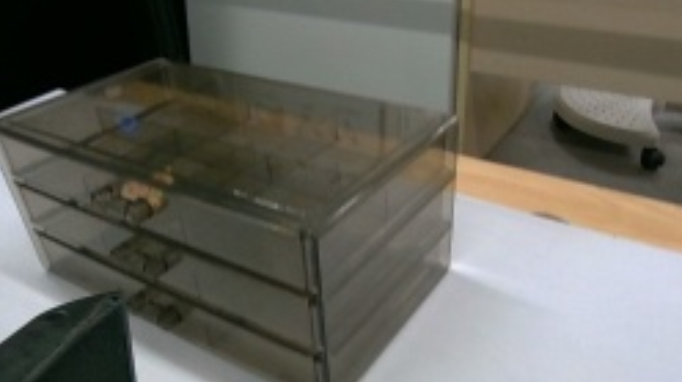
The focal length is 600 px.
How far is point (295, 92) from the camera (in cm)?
36.1
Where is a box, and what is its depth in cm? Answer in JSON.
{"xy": [237, 196], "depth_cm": 25.6}
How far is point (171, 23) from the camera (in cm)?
153.9
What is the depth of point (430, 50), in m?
1.494
